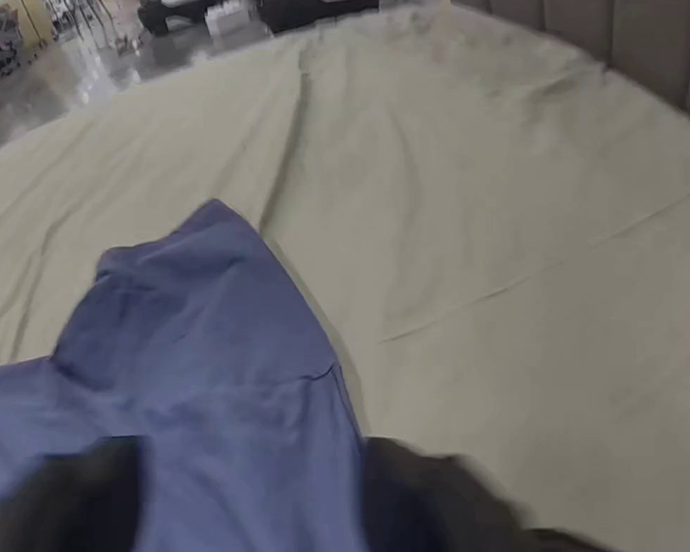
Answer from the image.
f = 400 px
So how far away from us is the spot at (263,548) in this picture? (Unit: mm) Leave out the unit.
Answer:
173
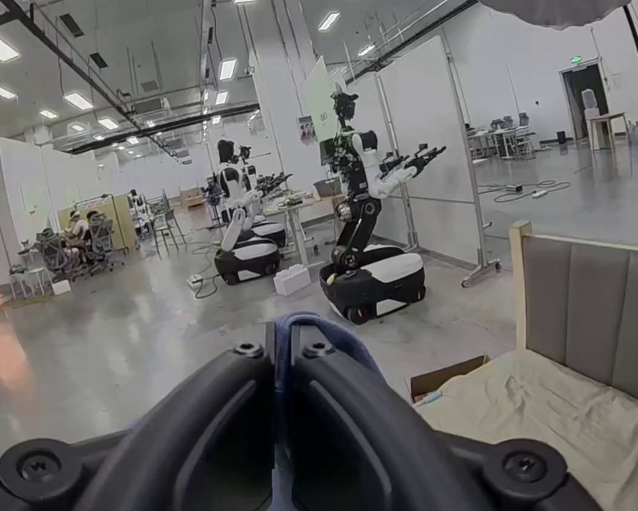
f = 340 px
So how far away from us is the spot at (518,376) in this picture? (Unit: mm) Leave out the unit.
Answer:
834
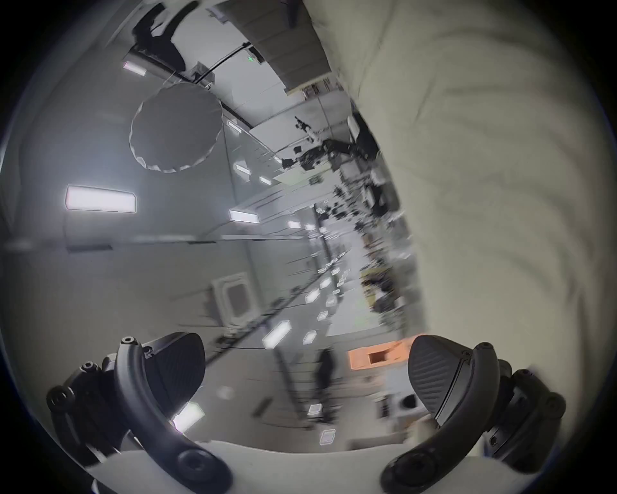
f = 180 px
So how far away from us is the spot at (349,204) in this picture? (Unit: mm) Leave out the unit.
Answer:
4047
